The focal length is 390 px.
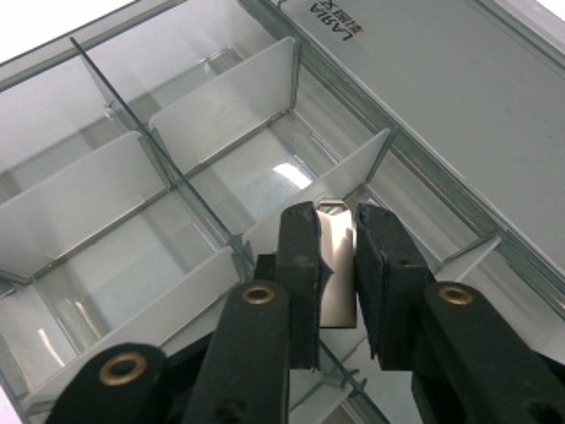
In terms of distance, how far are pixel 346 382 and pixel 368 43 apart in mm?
153

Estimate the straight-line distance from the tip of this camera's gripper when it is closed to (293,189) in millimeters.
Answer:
53

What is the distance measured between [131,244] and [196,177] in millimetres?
37

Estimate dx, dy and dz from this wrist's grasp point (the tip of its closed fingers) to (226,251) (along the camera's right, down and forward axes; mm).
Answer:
(-30, 5, -5)

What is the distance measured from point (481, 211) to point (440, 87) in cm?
8.6

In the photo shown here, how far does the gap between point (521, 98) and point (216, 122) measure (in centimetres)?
14.6

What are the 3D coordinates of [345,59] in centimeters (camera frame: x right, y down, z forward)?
(2.9, -7.0, 17.4)

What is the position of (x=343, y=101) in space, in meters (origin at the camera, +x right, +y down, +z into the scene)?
(0.023, -0.041, 0.140)

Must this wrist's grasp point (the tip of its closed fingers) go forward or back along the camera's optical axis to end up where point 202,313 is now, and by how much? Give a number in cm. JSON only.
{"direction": "forward", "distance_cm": 2.3}

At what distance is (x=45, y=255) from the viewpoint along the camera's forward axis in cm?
13.8

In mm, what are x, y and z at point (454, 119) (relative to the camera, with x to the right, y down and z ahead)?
(79, -43, 171)

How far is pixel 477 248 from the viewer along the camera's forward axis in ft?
0.382

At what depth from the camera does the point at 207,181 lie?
161 mm

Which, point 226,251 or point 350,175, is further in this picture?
point 350,175

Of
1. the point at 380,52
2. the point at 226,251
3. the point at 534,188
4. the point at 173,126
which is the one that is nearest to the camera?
the point at 226,251

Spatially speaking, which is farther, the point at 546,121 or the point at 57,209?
the point at 546,121

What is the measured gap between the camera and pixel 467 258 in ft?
0.388

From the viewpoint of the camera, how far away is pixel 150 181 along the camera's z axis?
146mm

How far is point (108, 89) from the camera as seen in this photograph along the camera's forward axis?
0.130 meters

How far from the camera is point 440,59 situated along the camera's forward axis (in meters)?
0.185

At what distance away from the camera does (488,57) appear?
18.7 centimetres

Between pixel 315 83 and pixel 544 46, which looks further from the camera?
pixel 544 46

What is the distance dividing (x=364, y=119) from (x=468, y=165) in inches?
2.29

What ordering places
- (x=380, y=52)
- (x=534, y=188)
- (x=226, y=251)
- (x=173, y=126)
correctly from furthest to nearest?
(x=380, y=52) > (x=534, y=188) > (x=173, y=126) > (x=226, y=251)

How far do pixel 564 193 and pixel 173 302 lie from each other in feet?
0.537

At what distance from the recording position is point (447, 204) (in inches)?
5.09

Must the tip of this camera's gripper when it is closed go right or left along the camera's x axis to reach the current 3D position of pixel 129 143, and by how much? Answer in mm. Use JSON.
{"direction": "left", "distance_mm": 62}
